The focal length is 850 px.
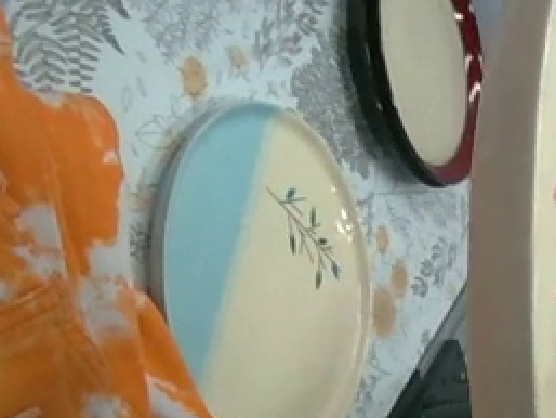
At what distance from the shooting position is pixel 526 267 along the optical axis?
5.53 inches

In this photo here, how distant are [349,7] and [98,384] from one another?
37.4 cm

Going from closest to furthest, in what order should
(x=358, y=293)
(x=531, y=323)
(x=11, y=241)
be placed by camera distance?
(x=531, y=323)
(x=11, y=241)
(x=358, y=293)

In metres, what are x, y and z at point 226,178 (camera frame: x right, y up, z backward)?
(-0.027, 0.015, -0.480)

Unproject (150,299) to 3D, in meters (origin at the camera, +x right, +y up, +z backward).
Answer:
(-0.058, -0.043, -0.405)

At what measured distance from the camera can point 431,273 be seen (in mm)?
708

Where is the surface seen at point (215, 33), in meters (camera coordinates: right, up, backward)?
(-0.032, 0.095, -0.503)

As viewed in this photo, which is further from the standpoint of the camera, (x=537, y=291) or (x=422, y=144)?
(x=422, y=144)

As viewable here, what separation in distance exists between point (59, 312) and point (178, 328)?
4.20 inches

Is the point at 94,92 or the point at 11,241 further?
the point at 94,92

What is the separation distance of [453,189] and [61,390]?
0.50m

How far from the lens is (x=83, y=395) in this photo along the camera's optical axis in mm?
348

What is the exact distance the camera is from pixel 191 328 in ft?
1.45

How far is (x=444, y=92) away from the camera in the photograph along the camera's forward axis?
713mm

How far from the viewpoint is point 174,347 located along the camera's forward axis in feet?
1.35

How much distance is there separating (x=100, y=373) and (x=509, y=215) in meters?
0.25

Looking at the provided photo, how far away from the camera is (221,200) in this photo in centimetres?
47.3

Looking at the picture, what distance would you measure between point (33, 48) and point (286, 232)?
0.603 ft

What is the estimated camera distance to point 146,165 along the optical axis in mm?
443

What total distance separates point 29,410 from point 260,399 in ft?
0.59

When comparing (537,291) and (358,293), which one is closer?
(537,291)

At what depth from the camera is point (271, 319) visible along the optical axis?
49.8 centimetres

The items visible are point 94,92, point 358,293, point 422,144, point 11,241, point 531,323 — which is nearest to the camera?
point 531,323
